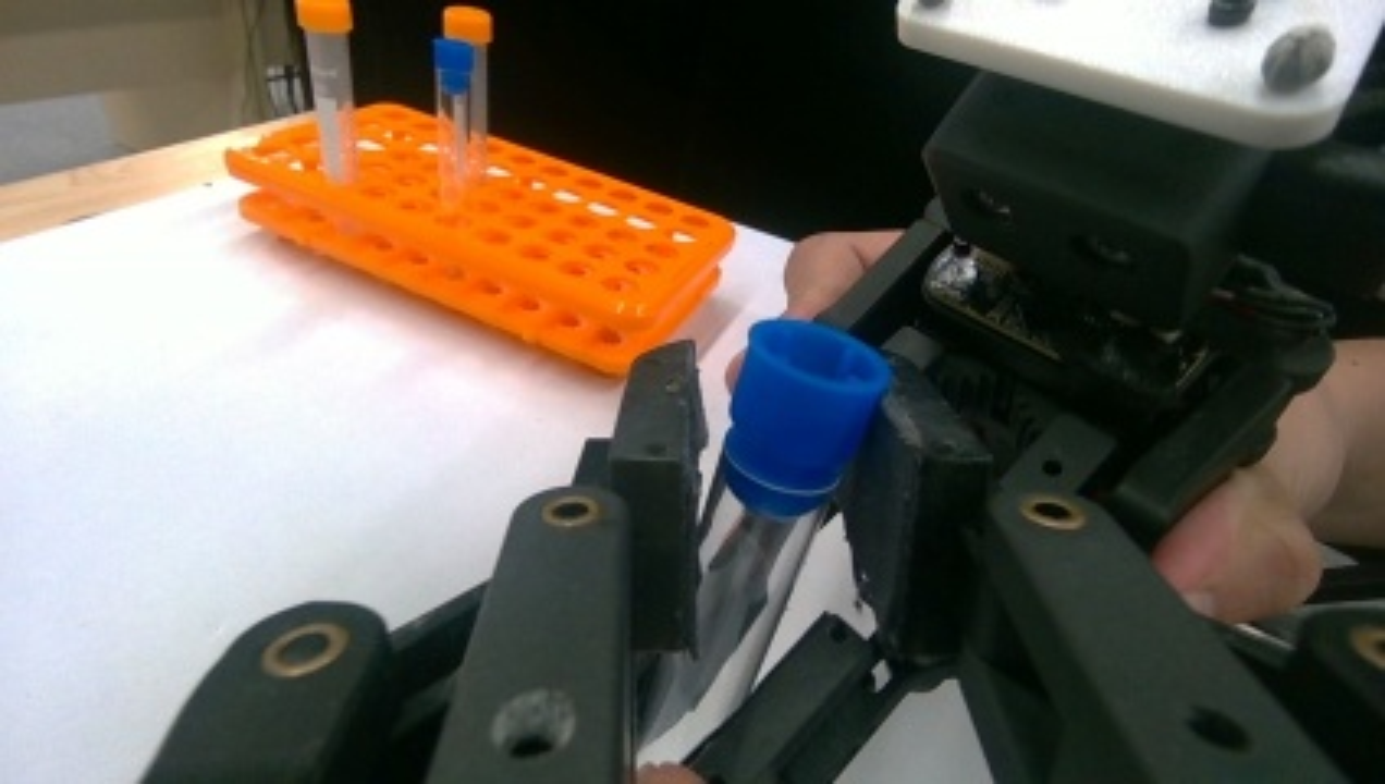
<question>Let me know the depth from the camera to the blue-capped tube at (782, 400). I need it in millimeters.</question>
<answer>82 mm</answer>
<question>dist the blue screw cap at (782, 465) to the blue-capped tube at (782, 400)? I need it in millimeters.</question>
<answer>10 mm</answer>
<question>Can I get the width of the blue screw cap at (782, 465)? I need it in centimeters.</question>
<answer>1.6 cm</answer>
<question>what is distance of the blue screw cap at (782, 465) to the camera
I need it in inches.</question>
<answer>3.4 in</answer>
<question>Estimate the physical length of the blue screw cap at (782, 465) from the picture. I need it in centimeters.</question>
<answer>2.5 cm</answer>
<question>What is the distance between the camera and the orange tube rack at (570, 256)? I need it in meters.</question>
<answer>0.329 m</answer>
